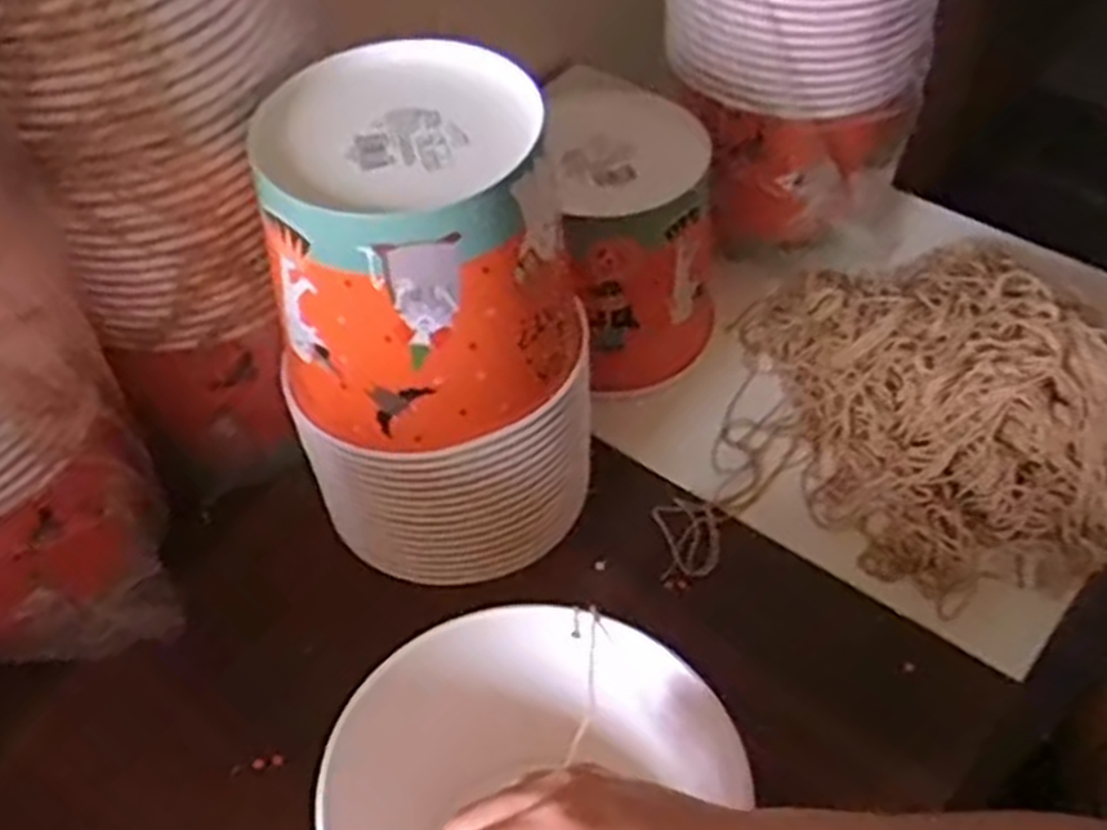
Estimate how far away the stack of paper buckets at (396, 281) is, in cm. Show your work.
Opposite edges: (389, 39), (472, 584)
Physical size: about 29.5 cm
Size in the image = sqrt((472 - 389)^2 + (584 - 39)^2) = 551 px
Focal length: about 1030 px
Depth = focal length * physical size / size in the image = 1030 * 29.5 / 551 = 55.1 cm
